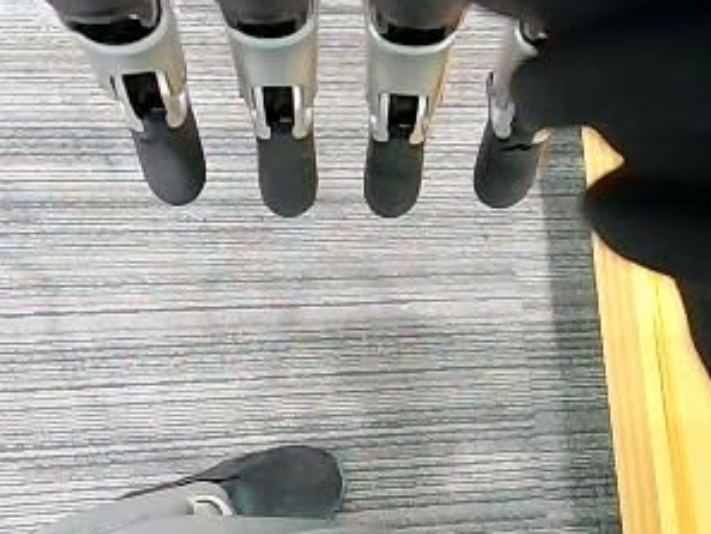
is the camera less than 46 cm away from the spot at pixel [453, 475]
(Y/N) N
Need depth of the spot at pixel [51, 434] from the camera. 56.9 cm
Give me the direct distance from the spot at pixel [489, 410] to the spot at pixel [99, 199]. 38.1 cm
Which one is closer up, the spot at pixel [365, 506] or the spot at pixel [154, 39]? the spot at pixel [154, 39]
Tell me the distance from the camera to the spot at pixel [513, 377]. 63.6 cm
